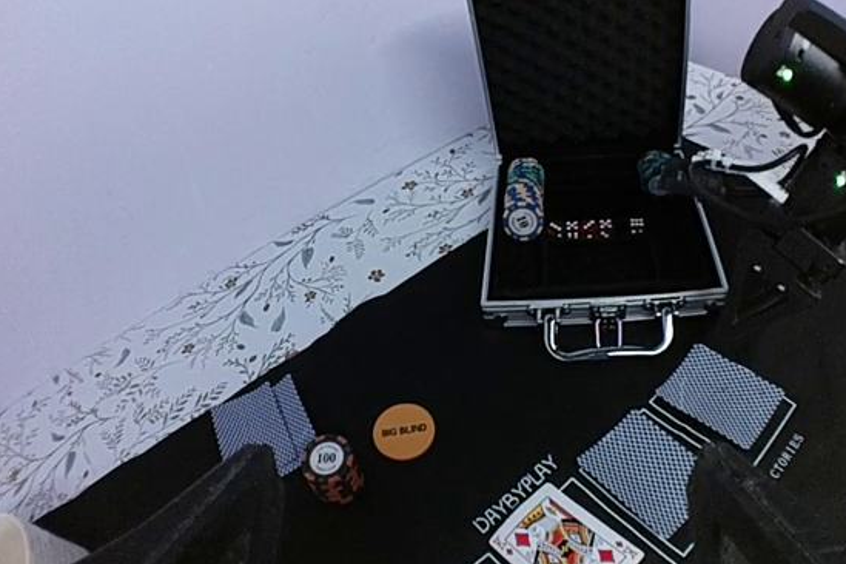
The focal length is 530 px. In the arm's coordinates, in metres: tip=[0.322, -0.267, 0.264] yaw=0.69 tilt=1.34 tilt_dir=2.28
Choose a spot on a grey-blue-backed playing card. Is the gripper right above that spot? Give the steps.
Grey-blue-backed playing card: pixel (712, 389)
Spot straight below the gripper: below the image
Gap right in the image ~ 0.144 m
Gap up in the image ~ 0.154 m
Image right, in the arm's axes = (cos(yaw), sin(yaw)) = (cos(0.69), sin(0.69)) = (0.771, 0.637)
Image up, in the arm's axes = (-sin(yaw), cos(yaw)) = (-0.637, 0.771)
Move = gap right * image right + gap up * image up = 0.144 * (0.771, 0.637) + 0.154 * (-0.637, 0.771) = (0.013, 0.210) m
Goal = tip + move = (0.322, -0.267) + (0.013, 0.210) = (0.335, -0.057) m
Distance to move = sqrt(0.013**2 + 0.210**2) = 0.210 m
Lined up (within 0.02 m)? 0.210 >= 0.02, so no
